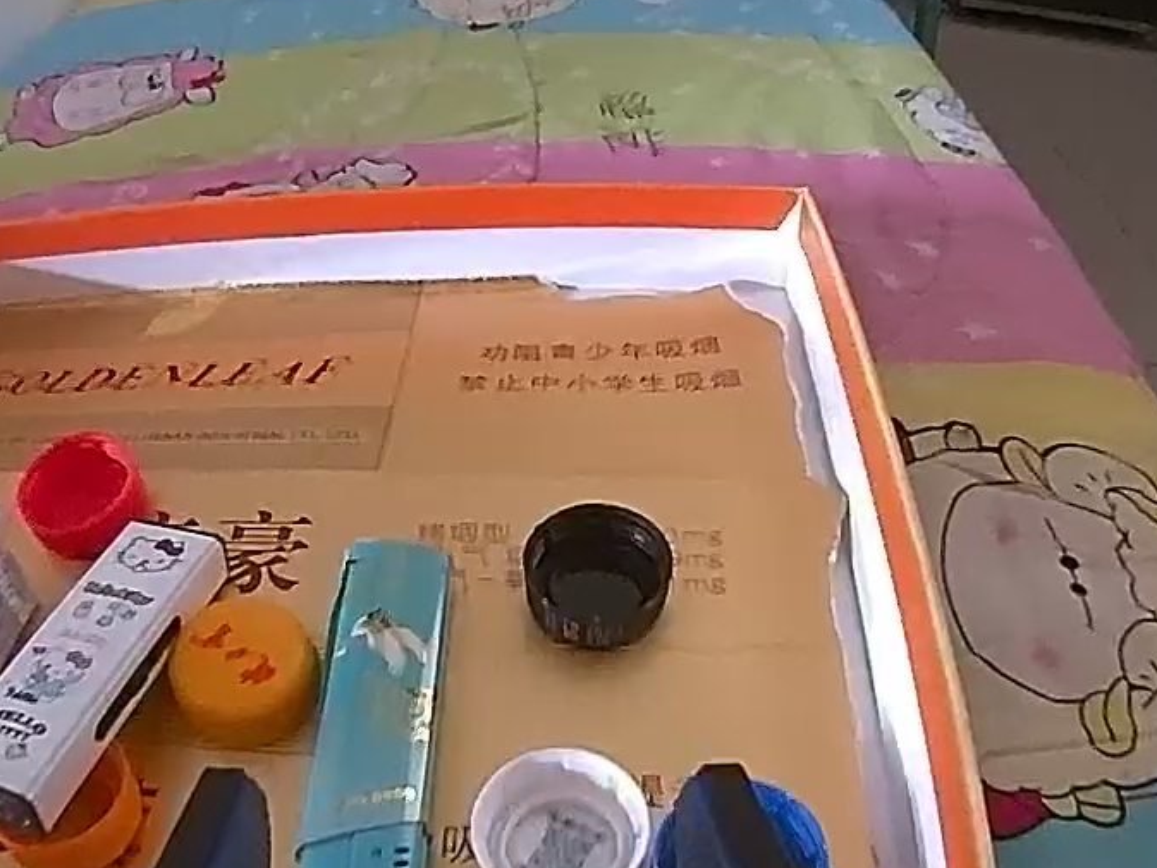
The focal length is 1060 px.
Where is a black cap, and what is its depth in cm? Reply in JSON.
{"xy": [595, 581], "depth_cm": 21.3}
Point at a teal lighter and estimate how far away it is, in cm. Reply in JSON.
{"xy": [380, 736], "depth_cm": 18.8}
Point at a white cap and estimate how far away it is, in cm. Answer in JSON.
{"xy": [561, 834], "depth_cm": 17.8}
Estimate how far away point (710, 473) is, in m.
0.24
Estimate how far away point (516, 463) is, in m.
0.25
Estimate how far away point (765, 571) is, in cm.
22.1
